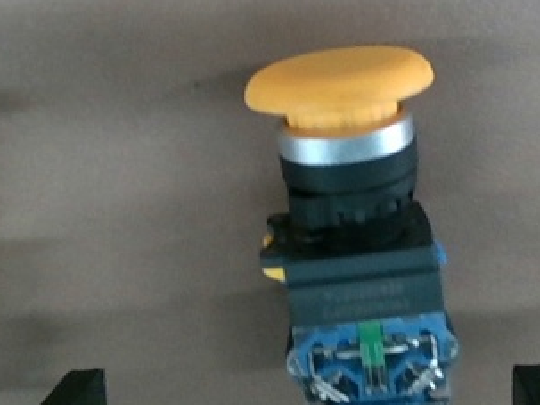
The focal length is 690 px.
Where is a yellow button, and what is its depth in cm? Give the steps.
Pixel: (341, 90)
Edge pixels: (247, 101), (431, 80)
Span in pixels = √((431 - 247)² + (101 - 80)²) = 185 px
Real span ≈ 3.9 cm
Depth = focal length × real span / span in pixels = 690 × 3.9 / 185 = 14.5 cm
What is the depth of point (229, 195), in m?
0.17
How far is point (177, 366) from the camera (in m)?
0.18
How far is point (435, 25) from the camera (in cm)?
16.4
